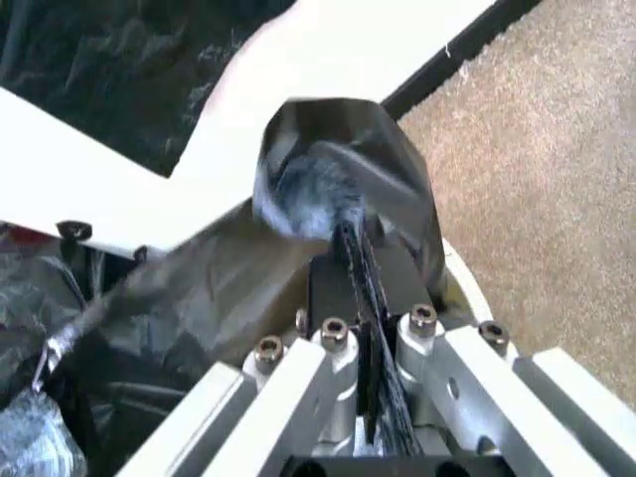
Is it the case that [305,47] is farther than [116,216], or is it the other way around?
[116,216]

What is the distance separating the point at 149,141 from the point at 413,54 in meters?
0.428

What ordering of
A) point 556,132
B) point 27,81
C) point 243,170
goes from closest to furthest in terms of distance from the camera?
point 27,81 < point 556,132 < point 243,170

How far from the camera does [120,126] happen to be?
431 mm

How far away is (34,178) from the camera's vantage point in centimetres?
57.4

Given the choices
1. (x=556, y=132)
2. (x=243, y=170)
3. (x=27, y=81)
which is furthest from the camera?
(x=243, y=170)

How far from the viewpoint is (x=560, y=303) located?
0.413 m

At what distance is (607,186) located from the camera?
40.5cm

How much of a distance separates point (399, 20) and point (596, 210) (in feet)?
1.084

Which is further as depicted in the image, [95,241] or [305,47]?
[95,241]

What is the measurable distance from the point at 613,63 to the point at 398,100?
29.6cm

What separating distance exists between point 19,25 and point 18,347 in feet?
1.532

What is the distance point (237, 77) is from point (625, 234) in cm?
54.6

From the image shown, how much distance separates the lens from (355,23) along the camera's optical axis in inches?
18.78

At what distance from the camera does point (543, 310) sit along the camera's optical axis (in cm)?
42.4

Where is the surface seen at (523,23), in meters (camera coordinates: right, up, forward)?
(0.331, 0.260, 0.506)

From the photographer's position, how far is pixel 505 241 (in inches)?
18.48

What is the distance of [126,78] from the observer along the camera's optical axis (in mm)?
397

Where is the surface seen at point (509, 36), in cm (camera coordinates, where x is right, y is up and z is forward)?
(31.5, 25.0, 51.7)

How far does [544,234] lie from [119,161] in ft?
2.275

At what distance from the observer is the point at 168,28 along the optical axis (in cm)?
38.5

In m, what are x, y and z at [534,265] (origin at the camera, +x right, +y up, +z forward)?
(0.302, -0.025, 0.440)

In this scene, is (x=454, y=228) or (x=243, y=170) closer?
(x=454, y=228)
